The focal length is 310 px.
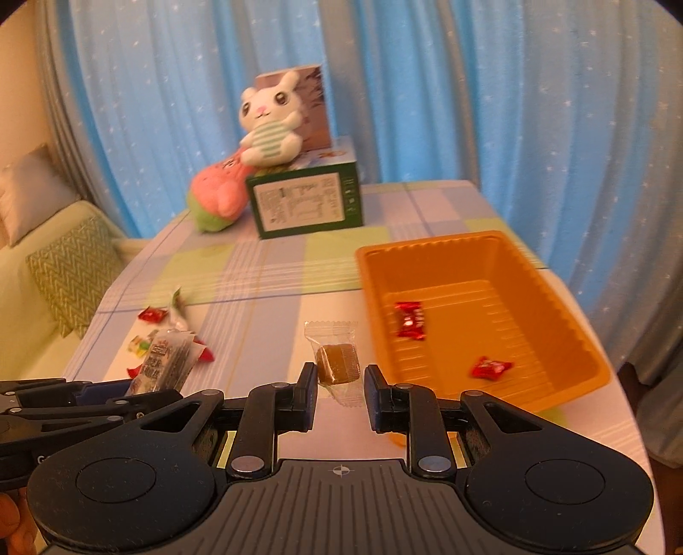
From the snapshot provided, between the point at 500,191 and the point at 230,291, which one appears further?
the point at 500,191

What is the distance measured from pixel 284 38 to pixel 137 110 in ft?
2.19

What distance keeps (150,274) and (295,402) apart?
60.8 cm

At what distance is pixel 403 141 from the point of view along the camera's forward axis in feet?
2.63

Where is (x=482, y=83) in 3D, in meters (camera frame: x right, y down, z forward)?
(0.346, -0.514, 0.595)

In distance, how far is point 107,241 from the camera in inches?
43.59

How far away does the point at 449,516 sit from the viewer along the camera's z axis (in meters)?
0.04

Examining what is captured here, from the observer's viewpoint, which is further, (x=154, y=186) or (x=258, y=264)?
(x=154, y=186)

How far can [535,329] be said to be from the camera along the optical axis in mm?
321

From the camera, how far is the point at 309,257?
0.53 meters

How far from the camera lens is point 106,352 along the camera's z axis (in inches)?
16.24

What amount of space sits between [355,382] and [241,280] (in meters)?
0.42

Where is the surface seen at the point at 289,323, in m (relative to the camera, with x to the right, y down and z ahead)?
(-0.066, 0.037, 0.419)

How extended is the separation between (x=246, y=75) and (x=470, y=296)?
2.792 feet

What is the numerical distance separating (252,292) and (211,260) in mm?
156

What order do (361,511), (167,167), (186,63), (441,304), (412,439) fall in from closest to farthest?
(361,511)
(412,439)
(441,304)
(186,63)
(167,167)

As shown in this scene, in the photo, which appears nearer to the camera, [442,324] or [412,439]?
[412,439]

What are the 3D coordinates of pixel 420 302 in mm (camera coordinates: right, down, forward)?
(107, 8, 415)

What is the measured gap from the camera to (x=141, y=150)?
1.01m

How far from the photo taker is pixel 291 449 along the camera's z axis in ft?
0.93

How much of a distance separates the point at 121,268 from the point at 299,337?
1.19 m

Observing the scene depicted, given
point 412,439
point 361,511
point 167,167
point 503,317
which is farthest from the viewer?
point 167,167

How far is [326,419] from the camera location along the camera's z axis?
30.6 cm
